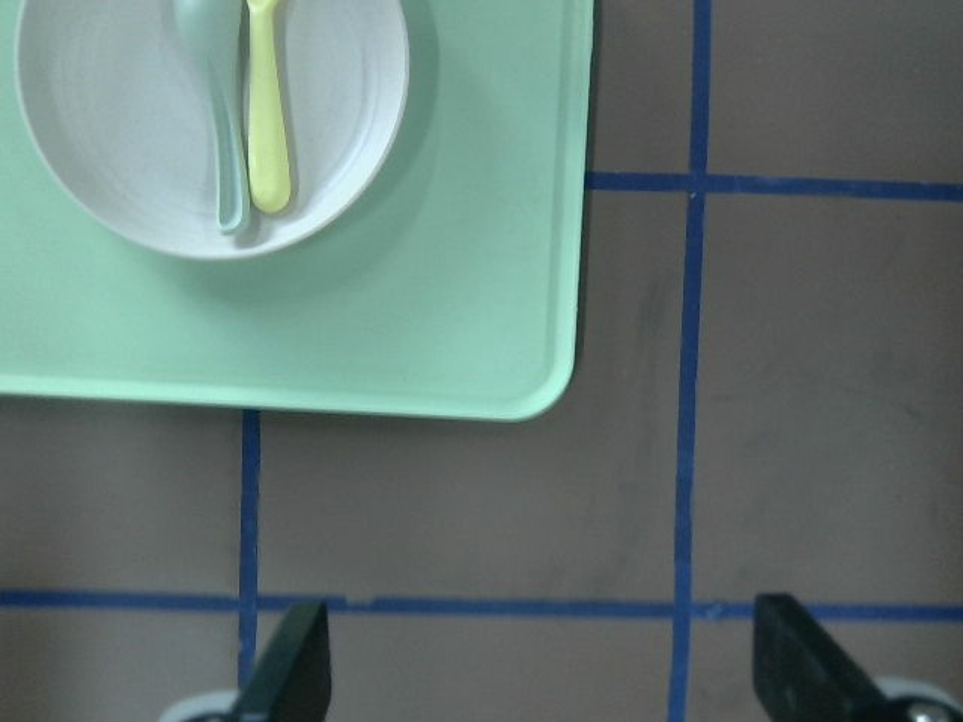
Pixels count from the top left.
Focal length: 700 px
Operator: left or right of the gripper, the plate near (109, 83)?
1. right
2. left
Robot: 2. left
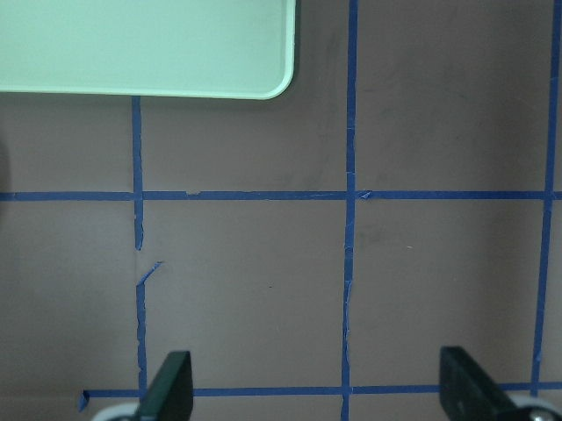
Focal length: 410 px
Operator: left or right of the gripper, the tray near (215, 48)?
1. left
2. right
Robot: 1. left
